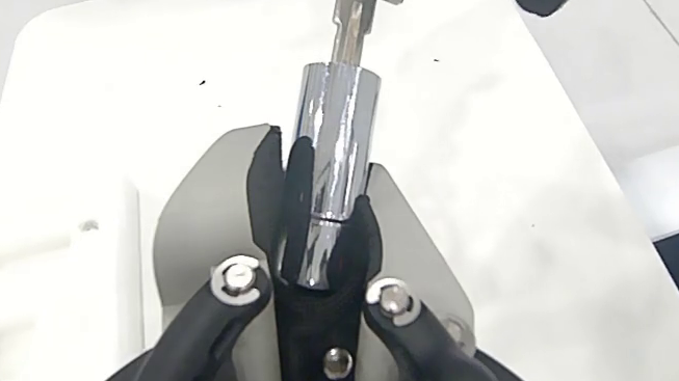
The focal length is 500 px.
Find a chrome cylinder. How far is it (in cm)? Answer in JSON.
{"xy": [339, 96], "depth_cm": 11.6}
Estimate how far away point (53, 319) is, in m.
0.388
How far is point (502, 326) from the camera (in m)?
0.370
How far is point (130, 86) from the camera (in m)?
0.561
